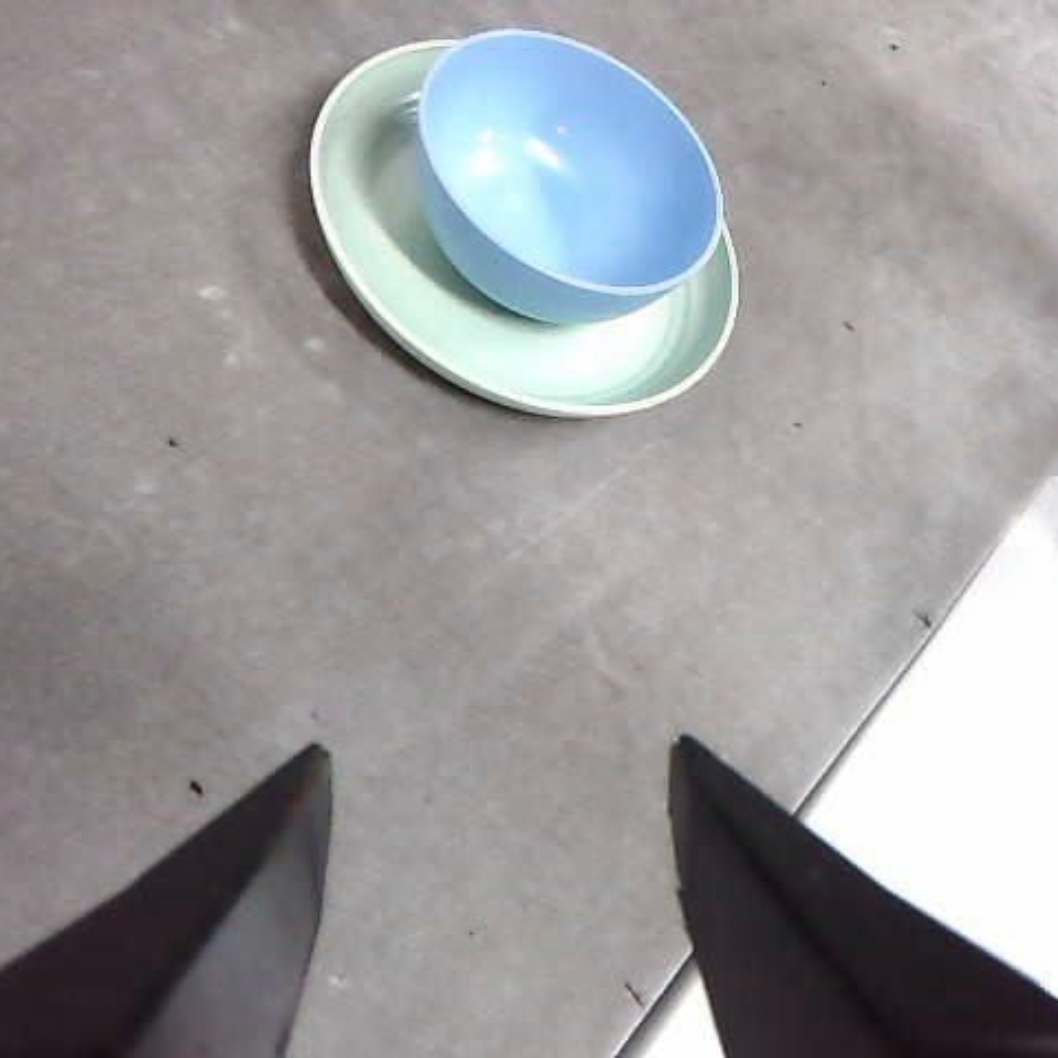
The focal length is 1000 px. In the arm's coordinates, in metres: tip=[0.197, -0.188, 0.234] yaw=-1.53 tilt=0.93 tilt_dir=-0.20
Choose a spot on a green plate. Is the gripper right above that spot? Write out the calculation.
Green plate: pixel (622, 364)
Spot straight below the gripper: (288, 982)
Offset right in the image ≈ 0.122 m
Offset up in the image ≈ 0.258 m
Image right, in the arm's axes = (cos(yaw), sin(yaw)) = (cos(-1.53), sin(-1.53)) = (0.041, -0.999)
Image up, in the arm's axes = (-sin(yaw), cos(yaw)) = (0.999, 0.041)
Move = offset right · image right + offset up · image up = 0.122 · (0.041, -0.999) + 0.258 · (0.999, 0.041) = (0.263, -0.111) m
New position = tip + move = (0.197, -0.188) + (0.263, -0.111) = (0.460, -0.299) m
Distance to move = √(0.263² + (-0.111)²) = 0.285 m
Lined up (within 0.02 m)? 0.285 ≥ 0.02, so no
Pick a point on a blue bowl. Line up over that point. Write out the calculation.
Blue bowl: pixel (567, 181)
Spot straight below the gripper: (288, 982)
Offset right in the image ≈ 0.090 m
Offset up in the image ≈ 0.345 m
Image right, in the arm's axes = (cos(yaw), sin(yaw)) = (cos(-1.53), sin(-1.53)) = (0.041, -0.999)
Image up, in the arm's axes = (-sin(yaw), cos(yaw)) = (0.999, 0.041)
Move = offset right · image right + offset up · image up = 0.090 · (0.041, -0.999) + 0.345 · (0.999, 0.041) = (0.348, -0.076) m
New position = tip + move = (0.197, -0.188) + (0.348, -0.076) = (0.545, -0.264) m
Distance to move = √(0.348² + (-0.076)²) = 0.356 m
Lined up before the move (within 0.02 m)? 0.356 ≥ 0.02, so no
